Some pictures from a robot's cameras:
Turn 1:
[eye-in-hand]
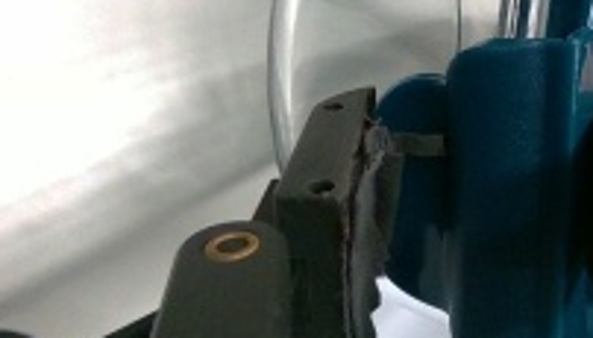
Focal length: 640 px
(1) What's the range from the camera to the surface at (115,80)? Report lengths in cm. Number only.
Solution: 33.7
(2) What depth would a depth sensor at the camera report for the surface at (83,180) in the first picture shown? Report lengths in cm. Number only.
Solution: 33.1
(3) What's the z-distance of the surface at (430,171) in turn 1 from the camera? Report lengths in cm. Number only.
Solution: 10.2
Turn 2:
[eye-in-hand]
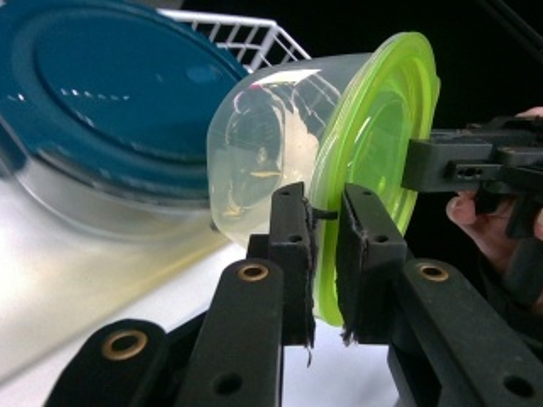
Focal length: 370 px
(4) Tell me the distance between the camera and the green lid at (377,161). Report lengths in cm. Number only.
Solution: 17.0
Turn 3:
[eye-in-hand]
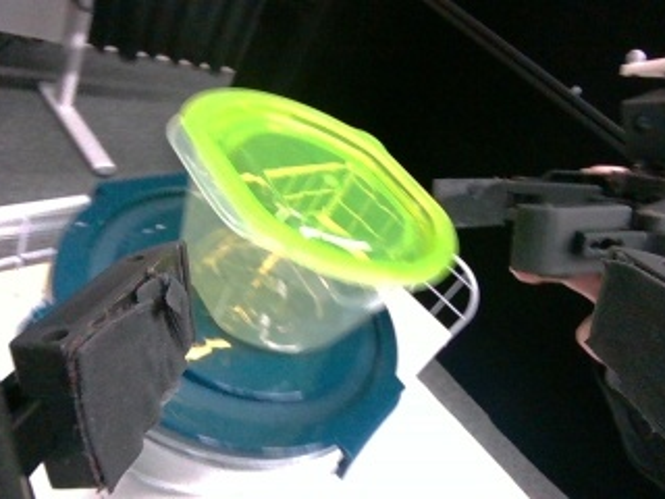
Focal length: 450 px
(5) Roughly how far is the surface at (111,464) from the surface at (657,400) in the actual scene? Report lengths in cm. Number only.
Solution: 8.7
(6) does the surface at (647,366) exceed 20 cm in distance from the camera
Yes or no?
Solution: No.
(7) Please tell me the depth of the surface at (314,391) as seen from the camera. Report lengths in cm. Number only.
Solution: 17.5
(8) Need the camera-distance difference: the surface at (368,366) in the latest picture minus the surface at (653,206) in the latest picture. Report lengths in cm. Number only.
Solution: 3.8
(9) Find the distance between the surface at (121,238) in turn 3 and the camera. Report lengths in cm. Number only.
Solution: 18.2
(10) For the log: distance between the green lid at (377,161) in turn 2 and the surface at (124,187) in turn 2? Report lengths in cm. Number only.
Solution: 11.2
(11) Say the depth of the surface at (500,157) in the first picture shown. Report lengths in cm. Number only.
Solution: 8.9
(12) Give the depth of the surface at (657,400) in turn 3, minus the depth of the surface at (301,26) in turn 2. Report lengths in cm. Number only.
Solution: -120.7
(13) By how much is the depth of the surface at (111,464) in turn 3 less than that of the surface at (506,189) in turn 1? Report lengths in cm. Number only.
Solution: 2.5
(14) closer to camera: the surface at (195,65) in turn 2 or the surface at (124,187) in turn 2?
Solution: surface at (124,187) in turn 2
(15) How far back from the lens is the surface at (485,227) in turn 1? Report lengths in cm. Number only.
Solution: 9.3
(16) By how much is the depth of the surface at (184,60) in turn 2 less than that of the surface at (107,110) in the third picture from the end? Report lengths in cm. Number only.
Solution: 10.9
